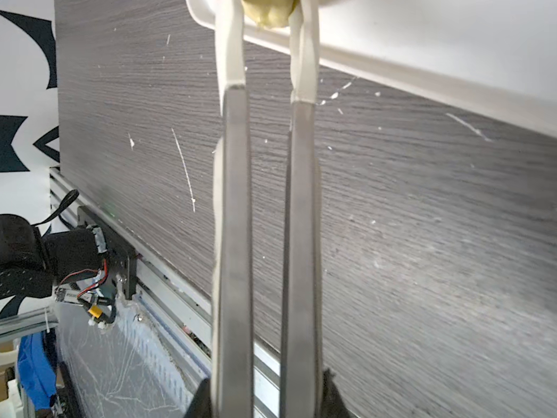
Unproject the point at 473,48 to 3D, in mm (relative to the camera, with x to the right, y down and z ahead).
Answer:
(78, -61, 144)

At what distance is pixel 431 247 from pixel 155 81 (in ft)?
0.960

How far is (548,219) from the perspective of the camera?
0.449ft

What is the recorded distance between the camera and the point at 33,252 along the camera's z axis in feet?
1.280

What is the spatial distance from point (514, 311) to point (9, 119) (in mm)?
772

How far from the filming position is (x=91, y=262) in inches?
17.45

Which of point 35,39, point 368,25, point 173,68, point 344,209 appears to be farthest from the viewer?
point 35,39

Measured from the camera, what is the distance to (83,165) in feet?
1.750

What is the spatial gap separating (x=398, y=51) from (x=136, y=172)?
320 mm

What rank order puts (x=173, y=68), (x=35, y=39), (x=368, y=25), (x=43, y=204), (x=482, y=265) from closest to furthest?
(x=482, y=265) < (x=368, y=25) < (x=173, y=68) < (x=35, y=39) < (x=43, y=204)

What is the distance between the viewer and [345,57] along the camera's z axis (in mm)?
185

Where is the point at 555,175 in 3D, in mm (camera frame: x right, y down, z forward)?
(101, -12, 133)

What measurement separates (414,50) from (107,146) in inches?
16.00

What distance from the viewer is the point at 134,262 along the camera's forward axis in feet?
1.355

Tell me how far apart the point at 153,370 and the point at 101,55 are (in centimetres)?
36.1

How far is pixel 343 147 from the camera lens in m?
0.198

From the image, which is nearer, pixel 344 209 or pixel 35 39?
pixel 344 209

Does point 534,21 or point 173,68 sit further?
point 173,68

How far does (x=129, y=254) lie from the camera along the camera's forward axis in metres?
0.409

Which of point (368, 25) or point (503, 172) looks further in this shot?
point (368, 25)

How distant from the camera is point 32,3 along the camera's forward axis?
0.598 m

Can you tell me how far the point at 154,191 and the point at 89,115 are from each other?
21.2 cm

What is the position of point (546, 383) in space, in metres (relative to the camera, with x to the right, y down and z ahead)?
(0.103, 0.062, 0.144)
